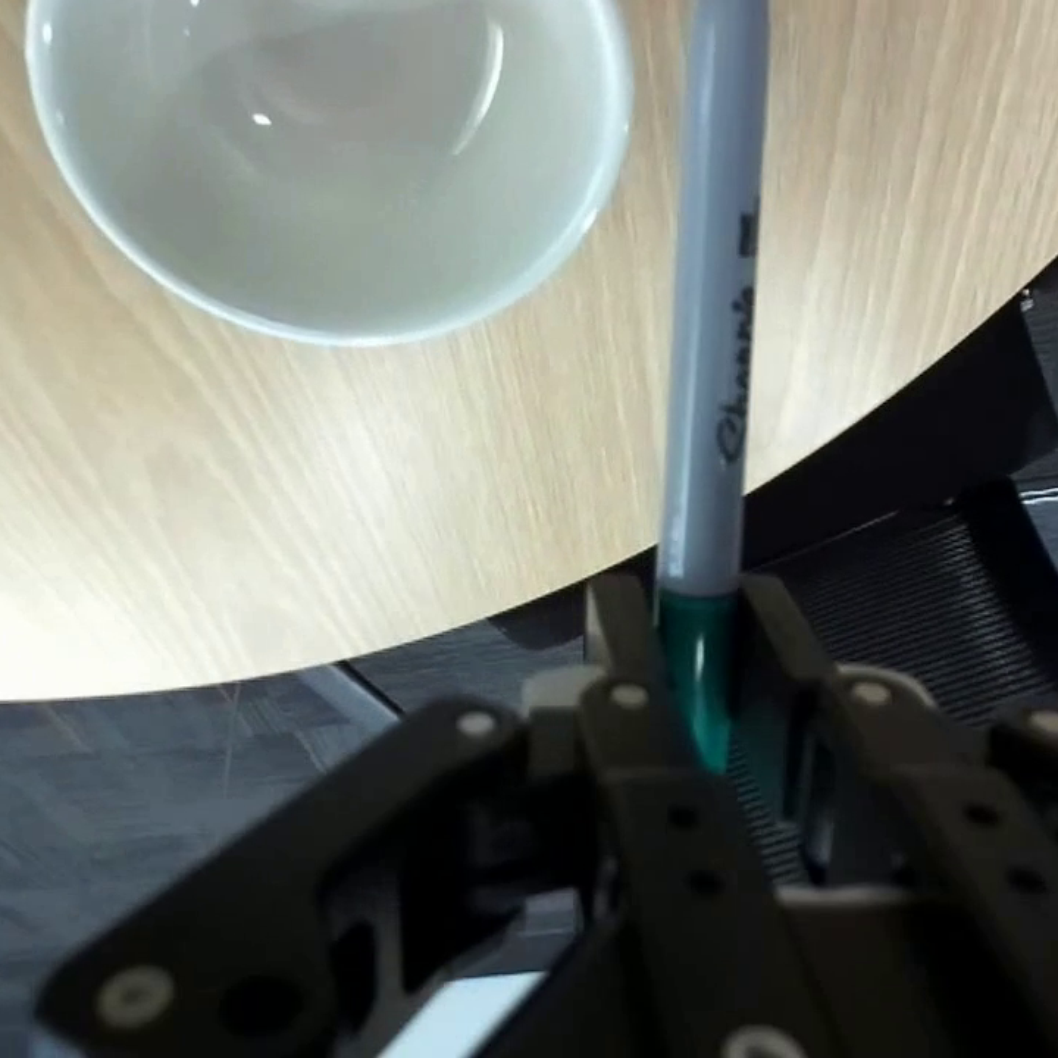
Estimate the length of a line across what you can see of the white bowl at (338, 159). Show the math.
Actual span ~ 12.8 cm
Edge pixels: (62, 172), (616, 172)
Apparent span = 616 - 62 = 554 px
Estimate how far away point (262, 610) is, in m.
0.50
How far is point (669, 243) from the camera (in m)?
0.35
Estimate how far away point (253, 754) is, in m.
2.33
